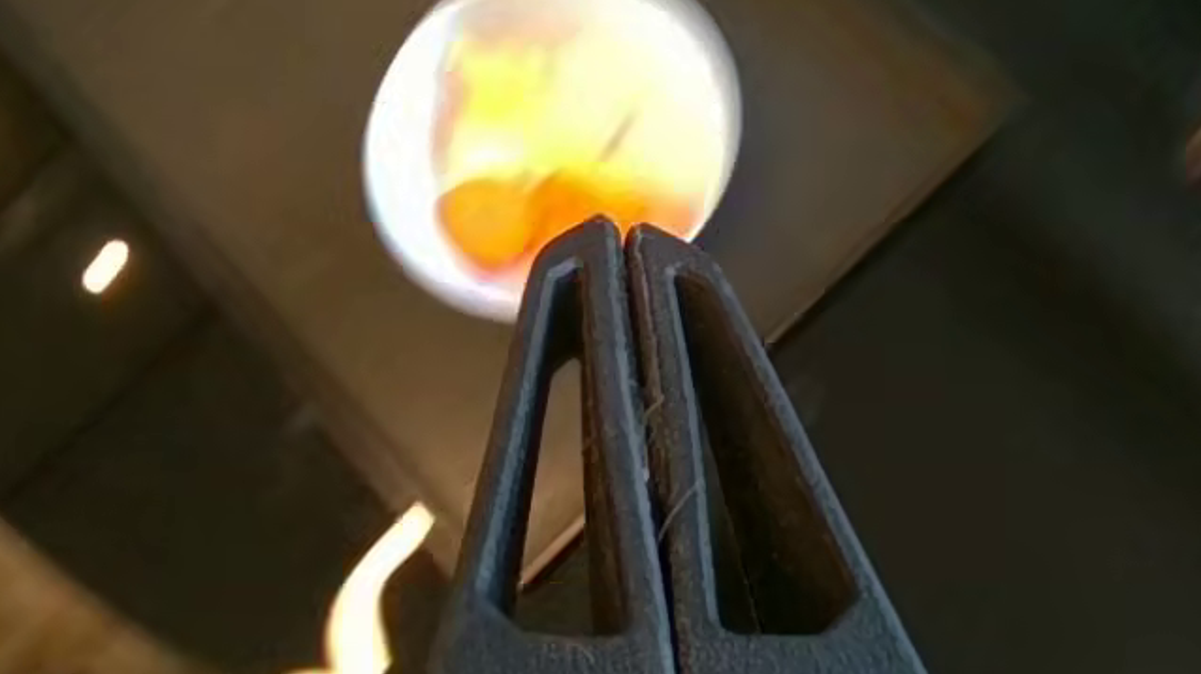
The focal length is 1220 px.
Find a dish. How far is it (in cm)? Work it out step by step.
Position in the image: (552, 81)
Edges: (367, 204), (724, 42)
Size in the image = √((724 - 367)² + (204 - 42)²) = 392 px
Actual size ≈ 12.9 cm
Distance = focal length · actual size / size in the image = 1220 · 12.9 / 392 = 40.1 cm
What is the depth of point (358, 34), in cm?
46.0
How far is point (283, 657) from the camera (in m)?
0.431
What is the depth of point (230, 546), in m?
0.442
